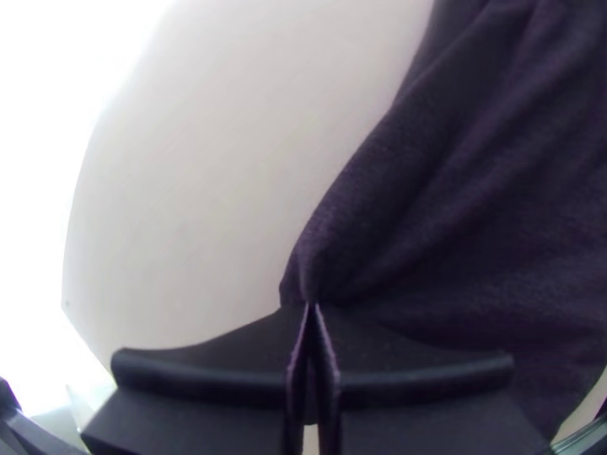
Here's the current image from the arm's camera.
> From this vantage point, how far off is the spot at x=315, y=141, in cm?
15.3 centimetres.
> From the spot at x=478, y=91, how far is the spot at x=187, y=254, in cm?
19.9 centimetres.
> Which object has the greater depth, the spot at x=136, y=297 or the spot at x=393, y=270?
The spot at x=136, y=297.
> How far does the spot at x=489, y=179 lie from the point of view of this shot, in cm?
11.7 centimetres.
